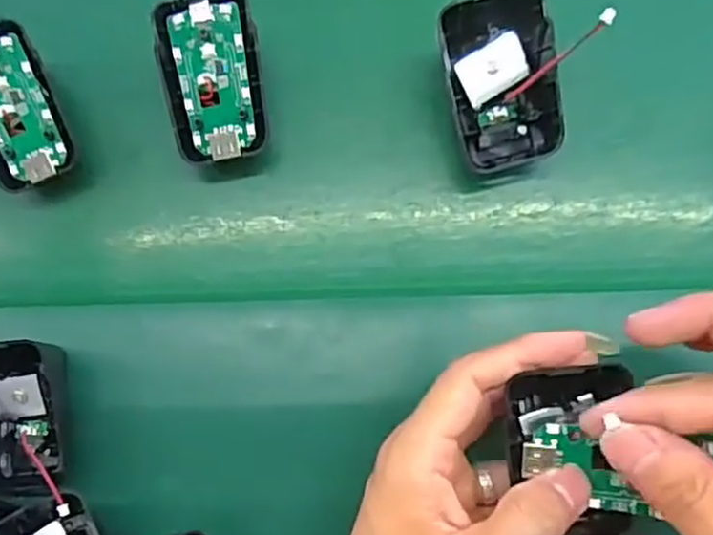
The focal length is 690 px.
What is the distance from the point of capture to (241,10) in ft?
1.040

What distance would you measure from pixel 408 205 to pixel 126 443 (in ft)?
0.568

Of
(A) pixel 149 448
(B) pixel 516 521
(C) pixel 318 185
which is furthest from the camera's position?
(C) pixel 318 185

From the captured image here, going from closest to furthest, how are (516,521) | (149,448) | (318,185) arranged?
(516,521), (149,448), (318,185)

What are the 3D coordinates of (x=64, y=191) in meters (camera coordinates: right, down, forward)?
(-0.148, -0.037, 0.338)

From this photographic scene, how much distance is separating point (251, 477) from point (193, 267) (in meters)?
0.104

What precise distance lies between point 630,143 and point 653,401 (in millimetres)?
155

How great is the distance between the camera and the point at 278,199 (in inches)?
13.34

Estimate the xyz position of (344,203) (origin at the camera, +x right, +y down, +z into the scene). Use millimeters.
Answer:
(-9, -28, 338)

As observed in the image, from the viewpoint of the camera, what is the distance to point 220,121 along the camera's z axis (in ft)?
1.064

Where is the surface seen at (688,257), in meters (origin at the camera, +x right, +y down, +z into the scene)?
(0.145, -0.001, 0.337)

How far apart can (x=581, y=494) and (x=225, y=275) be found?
0.591 ft

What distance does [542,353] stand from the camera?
25.8 cm

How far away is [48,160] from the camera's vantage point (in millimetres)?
319

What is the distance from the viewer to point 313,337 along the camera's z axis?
319mm

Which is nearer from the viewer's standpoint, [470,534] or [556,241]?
[470,534]

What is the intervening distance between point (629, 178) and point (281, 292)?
0.165 m

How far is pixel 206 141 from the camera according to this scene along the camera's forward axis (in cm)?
32.3

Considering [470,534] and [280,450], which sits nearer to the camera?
[470,534]

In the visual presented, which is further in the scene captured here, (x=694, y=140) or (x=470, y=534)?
(x=694, y=140)

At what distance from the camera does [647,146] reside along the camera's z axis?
0.348 meters

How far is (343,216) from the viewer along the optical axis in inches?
13.21

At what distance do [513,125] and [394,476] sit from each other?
169 millimetres
